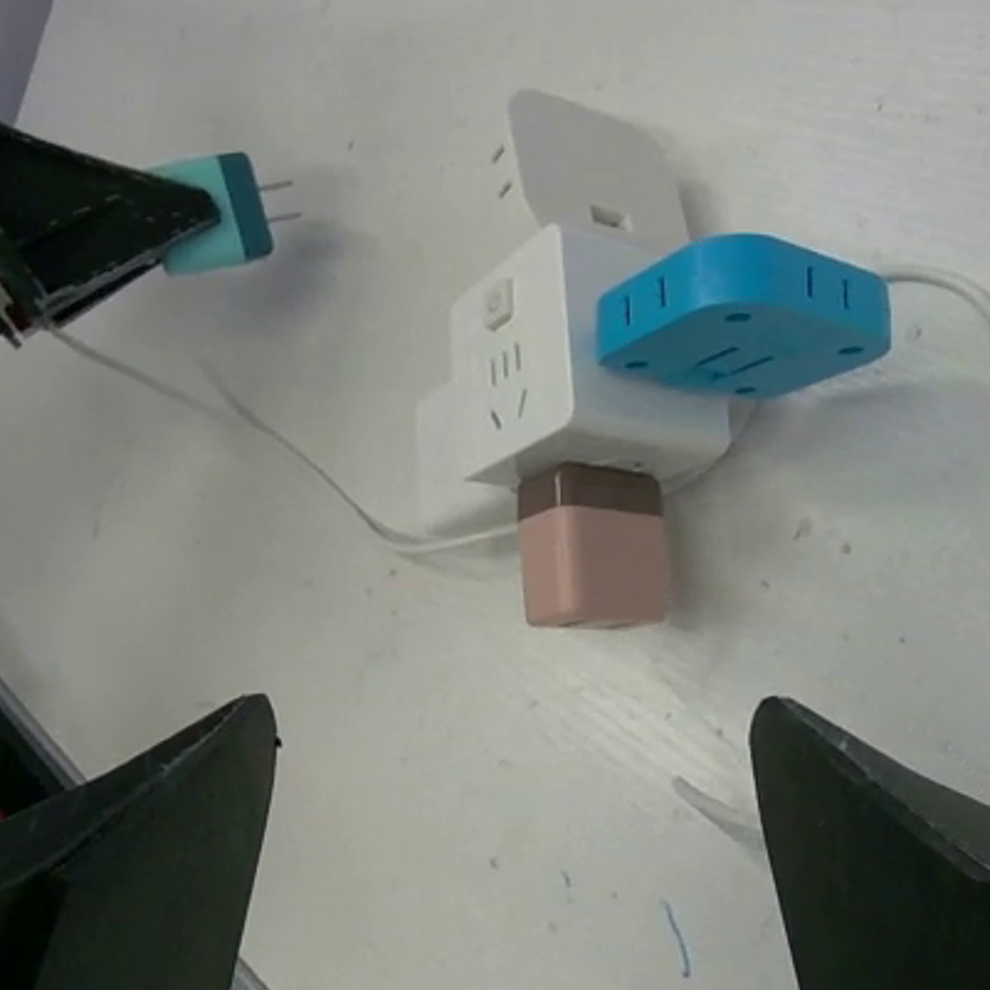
Which image direction, right or left, takes a centred tool toward the teal plug located at (240, 240)?
=> left
If I tell someone to run a cable straight from the camera to one object, which needs more cable, the blue plug located at (739, 314) or the teal plug located at (240, 240)?
=> the teal plug
After mirroring the image top-to-bottom, on which side of the gripper, left or right, would the teal plug located at (240, 240) sit?
=> left
Is the pixel column number of the blue plug located at (739, 314) higher than that of the image's centre column?
=> yes
